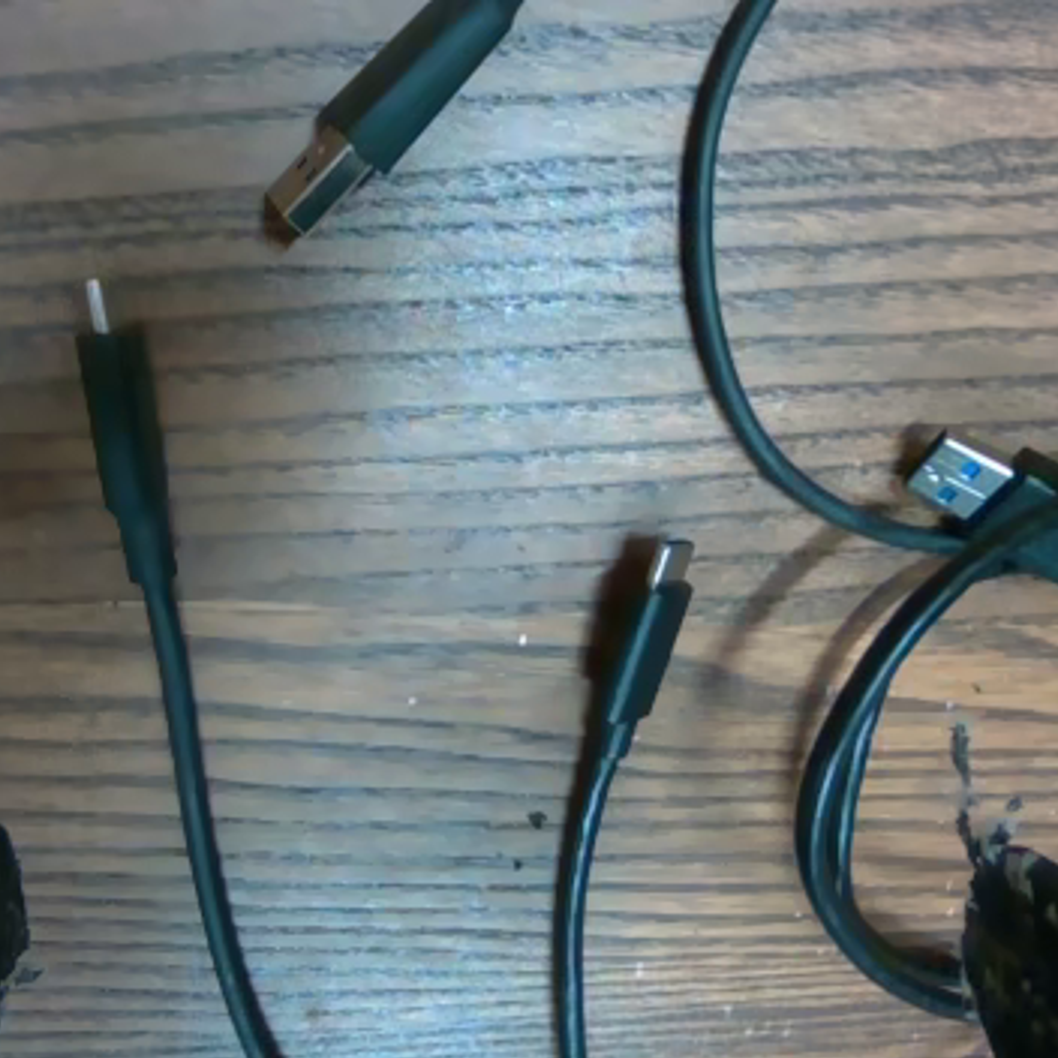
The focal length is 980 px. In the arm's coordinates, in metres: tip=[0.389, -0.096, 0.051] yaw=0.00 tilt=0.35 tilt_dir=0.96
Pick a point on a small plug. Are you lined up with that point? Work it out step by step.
Small plug: pixel (115, 380)
Going straight down, the gripper lands at: (425, 698)
Gap right in the picture ≈ -0.042 m
Gap up in the picture ≈ 0.048 m
Picture right, in the arm's axes = (cos(yaw), sin(yaw)) = (cos(0.00), sin(0.00)) = (1.000, 0.000)
Picture up, in the arm's axes = (-sin(yaw), cos(yaw)) = (0.000, 1.000)
Move = gap right × picture right + gap up × picture up = -0.042 × (1.000, 0.000) + 0.048 × (0.000, 1.000) = (-0.042, 0.048) m
Goal = tip + move = (0.389, -0.096) + (-0.042, 0.048) = (0.347, -0.048) m
Length of the move = √((-0.042)² + 0.048²) = 0.064 m
Lined up (within 0.02 m)? 0.064 ≥ 0.02, so no
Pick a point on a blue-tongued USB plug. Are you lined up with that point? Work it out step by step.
Blue-tongued USB plug: pixel (972, 476)
Going straight down, the gripper lands at: (425, 698)
Gap right in the picture ≈ 0.086 m
Gap up in the picture ≈ 0.034 m
Picture right, in the arm's axes = (cos(yaw), sin(yaw)) = (cos(0.00), sin(0.00)) = (1.000, 0.000)
Picture up, in the arm's axes = (-sin(yaw), cos(yaw)) = (0.000, 1.000)
Move = gap right × picture right + gap up × picture up = 0.086 × (1.000, 0.000) + 0.034 × (0.000, 1.000) = (0.086, 0.034) m
Goal = tip + move = (0.389, -0.096) + (0.086, 0.034) = (0.475, -0.062) m
Length of the move = √(0.086² + 0.034²) = 0.092 m
Lined up (within 0.02 m)? 0.092 ≥ 0.02, so no
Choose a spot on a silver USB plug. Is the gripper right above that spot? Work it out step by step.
Silver USB plug: pixel (347, 166)
Going straight down, the gripper lands at: (425, 698)
Gap right in the picture ≈ -0.011 m
Gap up in the picture ≈ 0.076 m
Picture right, in the arm's axes = (cos(yaw), sin(yaw)) = (cos(0.00), sin(0.00)) = (1.000, 0.000)
Picture up, in the arm's axes = (-sin(yaw), cos(yaw)) = (0.000, 1.000)
Move = gap right × picture right + gap up × picture up = -0.011 × (1.000, 0.000) + 0.076 × (0.000, 1.000) = (-0.011, 0.076) m
Goal = tip + move = (0.389, -0.096) + (-0.011, 0.076) = (0.378, -0.020) m
Length of the move = √((-0.011)² + 0.076²) = 0.077 m
Lined up (within 0.02 m)? 0.077 ≥ 0.02, so no
